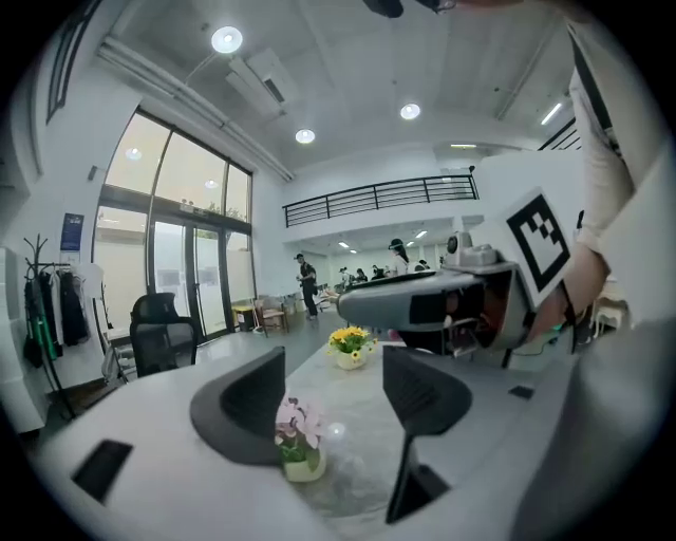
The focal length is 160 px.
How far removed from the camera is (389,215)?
3869 millimetres

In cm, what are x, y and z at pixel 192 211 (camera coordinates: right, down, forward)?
(-264.3, -105.7, 223.2)

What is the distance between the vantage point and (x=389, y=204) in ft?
12.658

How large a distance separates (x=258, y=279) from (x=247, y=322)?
1.066 metres

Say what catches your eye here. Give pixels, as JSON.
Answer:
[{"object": "pink flowers", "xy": [298, 428]}]

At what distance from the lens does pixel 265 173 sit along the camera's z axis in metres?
3.870

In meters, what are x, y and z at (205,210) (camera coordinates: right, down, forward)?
(-2.587, -1.156, 2.505)

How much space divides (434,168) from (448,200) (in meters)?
1.001

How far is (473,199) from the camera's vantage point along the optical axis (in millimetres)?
3222

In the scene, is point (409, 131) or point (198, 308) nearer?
point (198, 308)

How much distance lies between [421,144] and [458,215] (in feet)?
7.675

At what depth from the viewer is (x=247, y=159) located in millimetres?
3220

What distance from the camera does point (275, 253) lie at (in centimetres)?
408.4

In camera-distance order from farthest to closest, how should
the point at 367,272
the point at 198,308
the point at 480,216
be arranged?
the point at 367,272 > the point at 480,216 > the point at 198,308

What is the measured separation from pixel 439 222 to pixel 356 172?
8.727ft

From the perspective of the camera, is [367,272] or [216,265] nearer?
[216,265]

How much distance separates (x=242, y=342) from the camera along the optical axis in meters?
2.498

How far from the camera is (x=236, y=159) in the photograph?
3.106m
